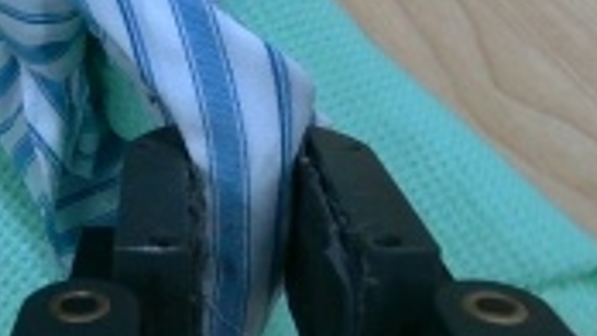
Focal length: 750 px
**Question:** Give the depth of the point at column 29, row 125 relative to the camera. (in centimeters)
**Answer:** roughly 10.2cm

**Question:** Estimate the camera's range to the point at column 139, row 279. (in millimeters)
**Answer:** roughly 71mm

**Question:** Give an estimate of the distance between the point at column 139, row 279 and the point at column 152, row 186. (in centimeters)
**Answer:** roughly 1.3cm

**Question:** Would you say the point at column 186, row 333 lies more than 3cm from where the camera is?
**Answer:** yep

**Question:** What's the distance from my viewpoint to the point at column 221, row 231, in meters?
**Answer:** roughly 0.089m

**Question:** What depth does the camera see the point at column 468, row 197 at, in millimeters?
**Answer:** roughly 161mm

